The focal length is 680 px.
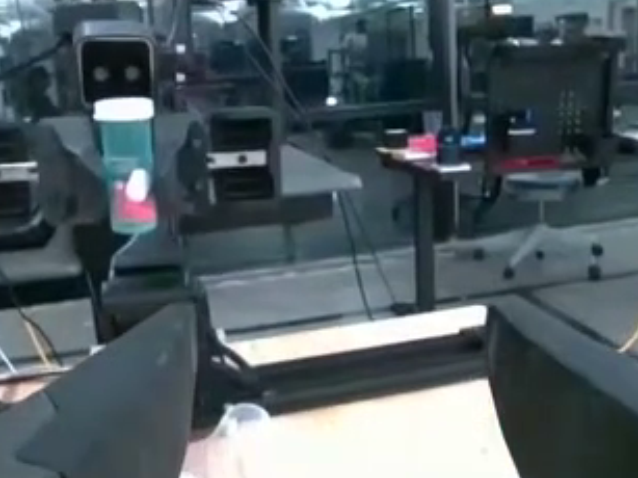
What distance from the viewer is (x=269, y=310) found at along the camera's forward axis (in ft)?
10.472

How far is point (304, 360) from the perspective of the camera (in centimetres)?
70.9

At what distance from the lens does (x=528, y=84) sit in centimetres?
226.6

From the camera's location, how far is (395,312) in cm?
311.0

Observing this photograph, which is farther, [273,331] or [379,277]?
[379,277]

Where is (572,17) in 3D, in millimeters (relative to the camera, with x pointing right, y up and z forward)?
(1405, 1230, 3741)

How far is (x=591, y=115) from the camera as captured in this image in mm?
2389

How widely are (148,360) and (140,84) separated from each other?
351 millimetres

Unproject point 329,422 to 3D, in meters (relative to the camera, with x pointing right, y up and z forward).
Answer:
(0.009, -0.166, 0.614)

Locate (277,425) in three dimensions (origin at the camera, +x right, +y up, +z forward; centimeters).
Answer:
(-3.8, -16.8, 61.4)

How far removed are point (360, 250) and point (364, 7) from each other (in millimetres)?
1315

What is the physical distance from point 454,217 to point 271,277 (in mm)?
1040

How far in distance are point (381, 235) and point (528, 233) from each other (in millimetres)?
788

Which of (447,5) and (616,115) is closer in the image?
(616,115)

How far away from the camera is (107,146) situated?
354 millimetres

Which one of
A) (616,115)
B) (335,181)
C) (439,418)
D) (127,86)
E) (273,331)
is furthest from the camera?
(273,331)

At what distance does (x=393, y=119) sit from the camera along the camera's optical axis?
3643mm

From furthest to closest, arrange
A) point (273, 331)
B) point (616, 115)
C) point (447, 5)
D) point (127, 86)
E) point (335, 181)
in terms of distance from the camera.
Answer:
point (447, 5), point (273, 331), point (616, 115), point (335, 181), point (127, 86)

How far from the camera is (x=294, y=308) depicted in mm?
3208

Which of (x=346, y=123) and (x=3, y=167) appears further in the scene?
(x=346, y=123)

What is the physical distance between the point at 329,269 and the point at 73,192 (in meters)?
3.387

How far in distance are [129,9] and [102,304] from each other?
0.829ft

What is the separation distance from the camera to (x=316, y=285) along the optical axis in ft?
11.510
